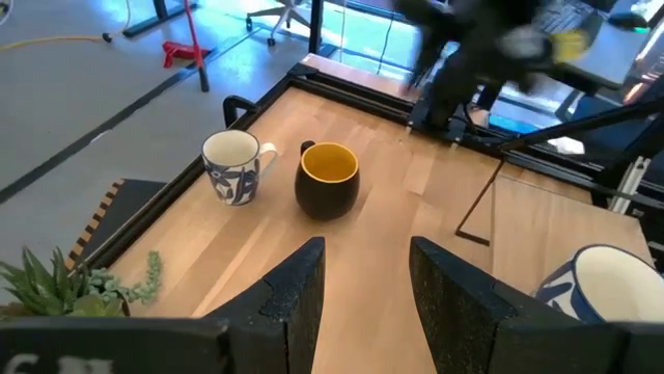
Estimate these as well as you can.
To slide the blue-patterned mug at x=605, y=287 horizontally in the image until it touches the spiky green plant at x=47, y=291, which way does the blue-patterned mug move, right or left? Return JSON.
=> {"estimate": "left"}
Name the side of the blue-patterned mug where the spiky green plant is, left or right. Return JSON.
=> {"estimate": "left"}
